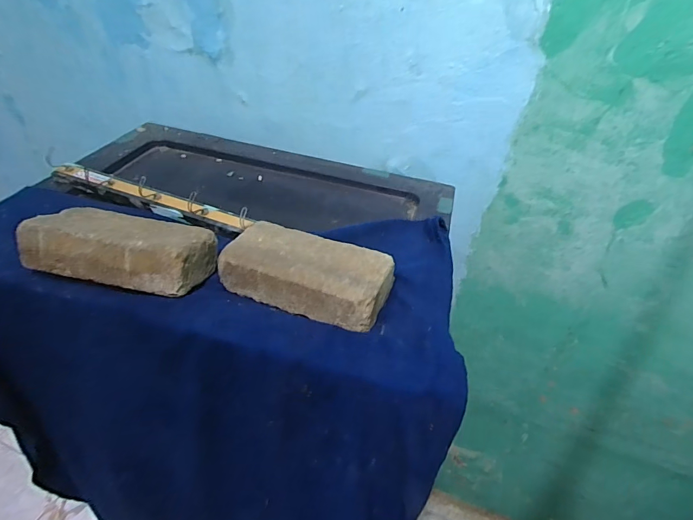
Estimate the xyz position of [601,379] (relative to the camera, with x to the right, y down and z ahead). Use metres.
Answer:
(0.615, 0.287, 0.968)

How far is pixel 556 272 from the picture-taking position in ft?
2.82

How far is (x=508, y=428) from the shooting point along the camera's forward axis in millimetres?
1181

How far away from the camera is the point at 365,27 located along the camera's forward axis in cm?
71.2

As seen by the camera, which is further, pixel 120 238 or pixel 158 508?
pixel 158 508

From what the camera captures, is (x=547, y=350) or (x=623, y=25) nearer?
(x=623, y=25)

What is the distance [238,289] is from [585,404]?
3.203 ft

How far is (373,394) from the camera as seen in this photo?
0.43m

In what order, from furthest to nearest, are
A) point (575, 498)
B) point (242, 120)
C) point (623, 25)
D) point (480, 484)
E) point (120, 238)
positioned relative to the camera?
point (480, 484)
point (575, 498)
point (242, 120)
point (623, 25)
point (120, 238)

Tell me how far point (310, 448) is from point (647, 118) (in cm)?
72.8

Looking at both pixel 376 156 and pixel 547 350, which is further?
pixel 547 350

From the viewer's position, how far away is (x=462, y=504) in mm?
1486

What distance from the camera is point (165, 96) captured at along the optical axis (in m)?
0.92

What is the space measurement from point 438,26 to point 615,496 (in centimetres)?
132.2

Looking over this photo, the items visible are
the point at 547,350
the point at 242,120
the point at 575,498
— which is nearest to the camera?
the point at 242,120

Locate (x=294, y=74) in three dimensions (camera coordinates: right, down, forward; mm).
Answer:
(-106, -379, 822)

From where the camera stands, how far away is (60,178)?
25.99 inches

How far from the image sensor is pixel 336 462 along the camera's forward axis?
500mm

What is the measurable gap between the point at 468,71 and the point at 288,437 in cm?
65.3

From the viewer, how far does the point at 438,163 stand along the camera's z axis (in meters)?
0.81

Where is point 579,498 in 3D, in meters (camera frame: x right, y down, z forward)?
(0.712, 0.728, 1.227)

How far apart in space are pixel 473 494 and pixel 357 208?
1.21 metres

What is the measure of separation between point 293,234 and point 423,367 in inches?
9.56
